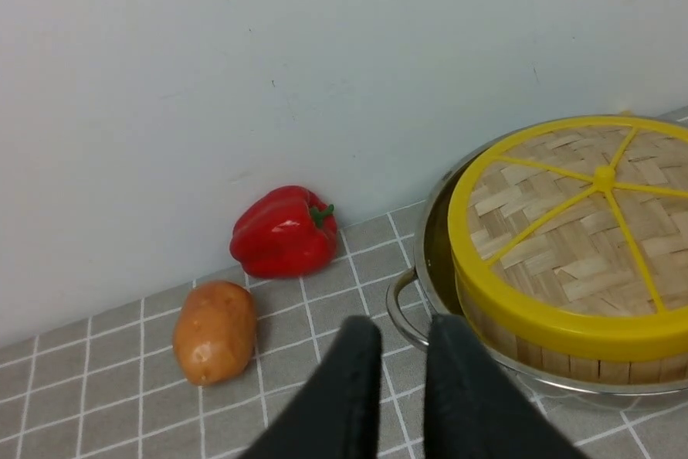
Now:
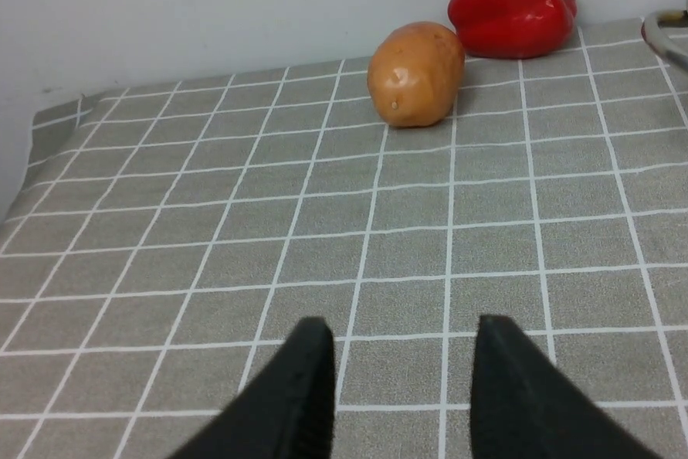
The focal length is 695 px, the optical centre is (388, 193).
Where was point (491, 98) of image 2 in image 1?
[284, 326]
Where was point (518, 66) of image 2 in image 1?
[300, 286]
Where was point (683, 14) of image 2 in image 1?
[413, 273]
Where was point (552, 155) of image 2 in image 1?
hidden
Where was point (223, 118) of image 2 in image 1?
[40, 398]
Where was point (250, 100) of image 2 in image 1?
[61, 369]
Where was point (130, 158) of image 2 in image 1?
out of view
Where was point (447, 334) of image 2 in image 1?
out of view
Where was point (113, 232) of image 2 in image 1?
out of view
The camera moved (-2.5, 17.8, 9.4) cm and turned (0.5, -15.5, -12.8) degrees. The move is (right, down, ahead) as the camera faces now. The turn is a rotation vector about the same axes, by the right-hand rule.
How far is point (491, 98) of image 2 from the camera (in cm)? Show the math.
In image 1: (284, 326)
Lens distortion: small
With the camera's turn undone = (284, 326) rotated by (-0.5, 15.5, 12.8) degrees = (444, 326)
Shift in y = 326 - 98 = 228 px
Pixels from centre = 326 - 193 = 133 px
Depth = (focal length * move down - pixels from centre * move ahead) / shift = (695 * 17.8 - 133 * 9.4) / 228 = (12371 - 1250.2) / 228 = 11120.8 / 228 = 48.8 cm
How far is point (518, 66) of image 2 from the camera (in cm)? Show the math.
In image 1: (300, 286)
Lens distortion: small
With the camera's turn undone = (300, 286) rotated by (-0.5, 15.5, 12.8) degrees = (468, 291)
Shift in y = 291 - 66 = 225 px
Pixels from centre = 291 - 193 = 98 px
Depth = (focal length * move down - pixels from centre * move ahead) / shift = (695 * 17.8 - 98 * 9.4) / 225 = (12371 - 921.2) / 225 = 11449.8 / 225 = 50.9 cm
